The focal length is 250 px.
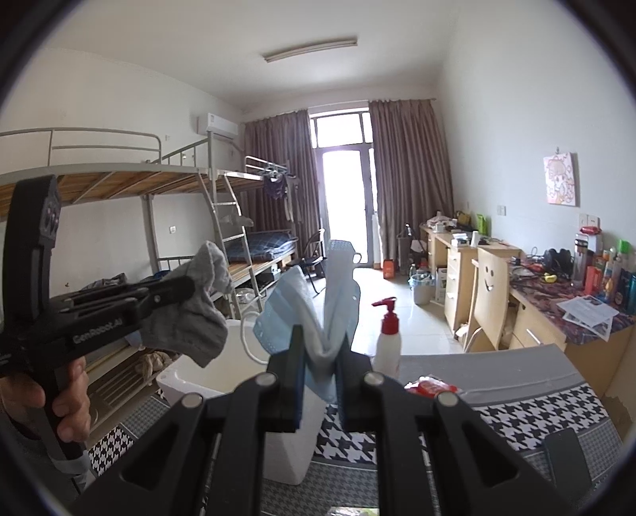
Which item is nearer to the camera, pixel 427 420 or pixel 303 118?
pixel 427 420

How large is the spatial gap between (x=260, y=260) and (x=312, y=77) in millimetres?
2874

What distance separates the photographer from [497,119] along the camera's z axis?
1363 millimetres

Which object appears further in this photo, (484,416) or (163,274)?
(163,274)

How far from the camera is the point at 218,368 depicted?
331mm

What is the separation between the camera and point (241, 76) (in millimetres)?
2513

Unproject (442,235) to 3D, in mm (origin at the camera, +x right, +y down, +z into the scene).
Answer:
(1266, -362, 2247)

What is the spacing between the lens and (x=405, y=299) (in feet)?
8.642

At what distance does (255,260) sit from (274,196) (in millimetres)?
856

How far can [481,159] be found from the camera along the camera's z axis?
74.96 inches

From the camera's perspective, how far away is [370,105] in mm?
3131

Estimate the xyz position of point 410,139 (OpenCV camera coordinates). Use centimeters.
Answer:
(139.9, -198.7, 312.9)

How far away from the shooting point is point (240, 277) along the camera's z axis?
2297 millimetres

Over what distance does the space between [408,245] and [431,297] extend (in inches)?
35.88

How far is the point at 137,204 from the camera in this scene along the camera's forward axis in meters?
1.973

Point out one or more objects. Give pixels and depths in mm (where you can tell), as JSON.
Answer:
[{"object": "houndstooth cloth", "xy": [528, 413]}, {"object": "white foam box", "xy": [199, 377], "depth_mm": 287}, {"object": "folded blue face mask", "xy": [306, 306], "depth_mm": 116}, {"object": "red packet", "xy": [431, 384]}]

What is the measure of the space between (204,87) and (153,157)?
4.952ft
